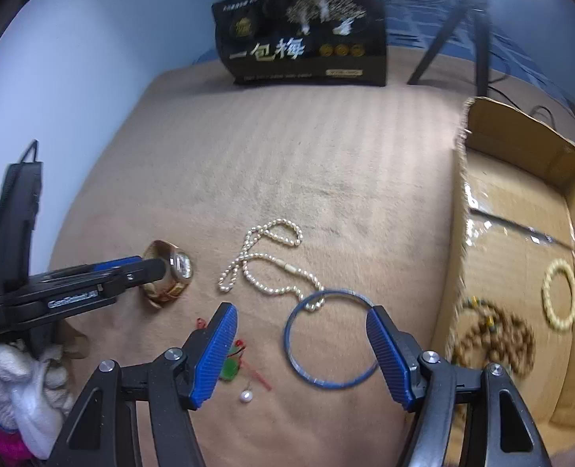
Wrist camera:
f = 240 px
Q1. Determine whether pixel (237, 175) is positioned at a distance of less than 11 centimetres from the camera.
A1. no

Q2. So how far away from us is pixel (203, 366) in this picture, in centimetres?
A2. 6.8 centimetres or so.

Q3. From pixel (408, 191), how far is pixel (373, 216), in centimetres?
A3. Estimated: 4.1 centimetres.

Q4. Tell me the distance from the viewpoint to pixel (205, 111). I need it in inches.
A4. I'd say 12.7 inches.

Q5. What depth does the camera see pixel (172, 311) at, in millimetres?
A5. About 193 millimetres.

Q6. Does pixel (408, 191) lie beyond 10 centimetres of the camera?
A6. yes

